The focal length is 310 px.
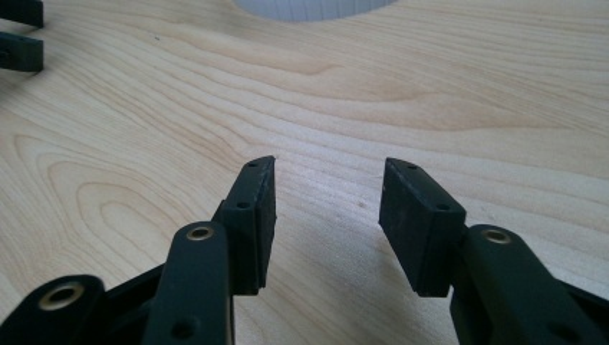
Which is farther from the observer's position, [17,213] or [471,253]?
[17,213]

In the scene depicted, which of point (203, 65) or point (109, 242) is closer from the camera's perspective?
point (109, 242)

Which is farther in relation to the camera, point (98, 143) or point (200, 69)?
point (200, 69)

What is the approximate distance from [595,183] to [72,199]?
0.227 meters

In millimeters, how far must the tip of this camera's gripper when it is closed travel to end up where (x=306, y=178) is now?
27

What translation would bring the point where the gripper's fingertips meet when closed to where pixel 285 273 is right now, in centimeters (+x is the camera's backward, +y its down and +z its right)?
(-0.4, 3.1, -1.6)

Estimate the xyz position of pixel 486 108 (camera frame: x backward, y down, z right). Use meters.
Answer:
(-0.142, -0.029, 0.083)

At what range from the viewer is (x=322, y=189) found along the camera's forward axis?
13.4 centimetres

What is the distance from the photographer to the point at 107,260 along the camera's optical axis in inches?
5.20

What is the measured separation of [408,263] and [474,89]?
0.107 metres

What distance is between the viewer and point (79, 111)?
7.59 inches

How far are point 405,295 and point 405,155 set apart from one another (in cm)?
5.8

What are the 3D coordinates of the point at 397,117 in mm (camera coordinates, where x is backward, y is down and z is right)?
(-148, -26, 44)

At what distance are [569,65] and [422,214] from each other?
136 mm

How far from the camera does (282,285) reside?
4.52 inches

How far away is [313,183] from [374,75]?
2.80 inches

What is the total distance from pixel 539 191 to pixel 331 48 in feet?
0.418

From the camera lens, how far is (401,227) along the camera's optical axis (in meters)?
0.086

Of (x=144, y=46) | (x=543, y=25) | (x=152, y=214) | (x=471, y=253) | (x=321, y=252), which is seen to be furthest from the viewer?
(x=144, y=46)

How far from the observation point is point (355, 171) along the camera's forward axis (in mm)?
135

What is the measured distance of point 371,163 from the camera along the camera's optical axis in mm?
136

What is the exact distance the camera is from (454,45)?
0.167 metres

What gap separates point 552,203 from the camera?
114mm

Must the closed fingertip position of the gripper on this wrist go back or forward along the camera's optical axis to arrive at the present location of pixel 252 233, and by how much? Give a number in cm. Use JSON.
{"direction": "back", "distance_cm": 3.9}

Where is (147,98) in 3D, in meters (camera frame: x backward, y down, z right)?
(-0.188, -0.044, -0.095)

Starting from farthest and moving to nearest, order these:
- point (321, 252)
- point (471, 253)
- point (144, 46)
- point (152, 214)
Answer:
point (144, 46), point (152, 214), point (321, 252), point (471, 253)

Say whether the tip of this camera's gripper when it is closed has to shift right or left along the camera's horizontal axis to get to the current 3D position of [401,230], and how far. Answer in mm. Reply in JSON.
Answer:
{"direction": "right", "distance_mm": 18}
